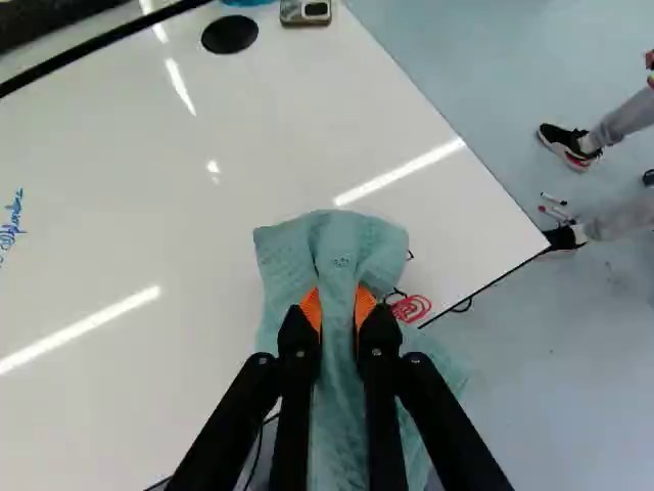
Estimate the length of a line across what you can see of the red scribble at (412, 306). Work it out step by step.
Actual size ≈ 2.8 cm
Edge pixels: (407, 295), (418, 320)
Size in the image = √((418 − 407)² + (320 − 295)²) = 27 px
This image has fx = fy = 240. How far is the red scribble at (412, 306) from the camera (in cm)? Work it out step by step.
Distance = focal length × actual size / size in the image = 240 × 2.8 / 27 = 24.9 cm
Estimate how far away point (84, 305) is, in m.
0.258
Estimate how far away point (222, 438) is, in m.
0.090
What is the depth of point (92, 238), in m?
0.281
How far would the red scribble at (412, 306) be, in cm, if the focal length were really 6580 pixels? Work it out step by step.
Distance = focal length × actual size / size in the image = 6580 × 2.8 / 27 = 682.4 cm
